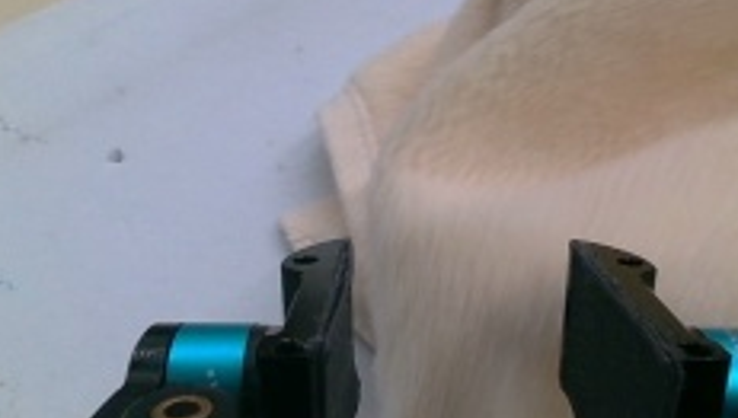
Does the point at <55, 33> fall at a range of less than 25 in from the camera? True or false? true
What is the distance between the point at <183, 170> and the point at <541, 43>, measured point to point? 5.5 in
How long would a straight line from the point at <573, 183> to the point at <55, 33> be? 9.0 in
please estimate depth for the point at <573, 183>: 6.2 in
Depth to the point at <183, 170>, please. 9.7 in
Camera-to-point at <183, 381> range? 3.2 in
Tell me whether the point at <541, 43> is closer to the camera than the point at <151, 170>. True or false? true
